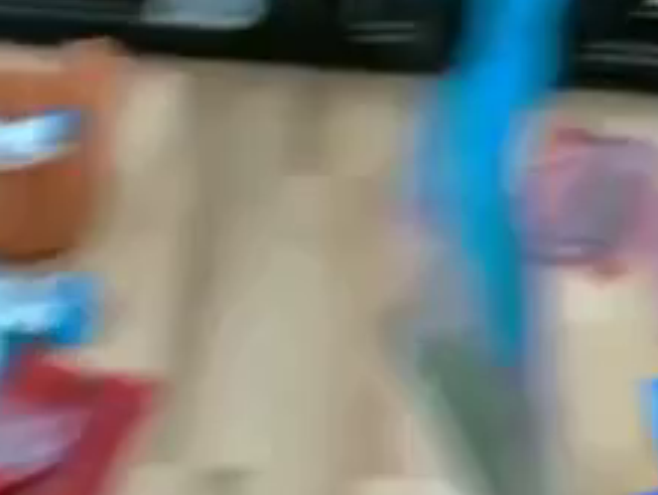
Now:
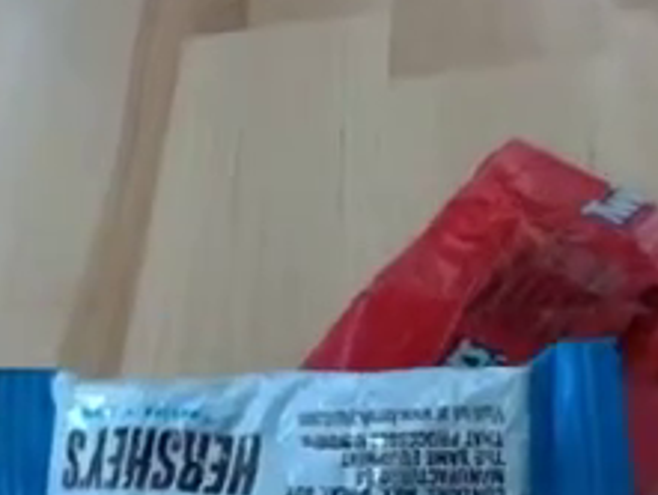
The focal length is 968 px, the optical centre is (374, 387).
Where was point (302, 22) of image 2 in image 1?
[421, 482]
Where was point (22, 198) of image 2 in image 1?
out of view
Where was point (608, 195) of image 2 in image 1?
out of view
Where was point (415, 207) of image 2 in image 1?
out of view
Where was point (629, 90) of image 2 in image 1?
out of view
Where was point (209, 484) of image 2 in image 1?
out of view
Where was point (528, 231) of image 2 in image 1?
out of view
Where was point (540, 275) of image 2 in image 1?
out of view
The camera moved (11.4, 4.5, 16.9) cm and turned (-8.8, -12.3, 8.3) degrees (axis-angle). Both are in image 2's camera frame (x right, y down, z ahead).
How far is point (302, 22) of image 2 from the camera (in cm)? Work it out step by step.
Same point in image 1: (421, 482)
Lens distortion: small
With the camera's turn undone = (421, 482) rotated by (8.8, 12.3, -8.3) degrees = (637, 310)
Shift in x = 637 - 302 = 335 px
Pixels from centre = 637 - 374 = 263 px
Depth = (focal length * move right - pixels from centre * move ahead) / shift = (968 * 11.4 - 263 * 16.9) / 335 = (11035.2 - 4444.7) / 335 = 6590.5 / 335 = 19.7 cm
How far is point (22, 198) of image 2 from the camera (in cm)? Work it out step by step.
Same point in image 1: out of view, so can't triangulate
Estimated depth ~ 18.5 cm
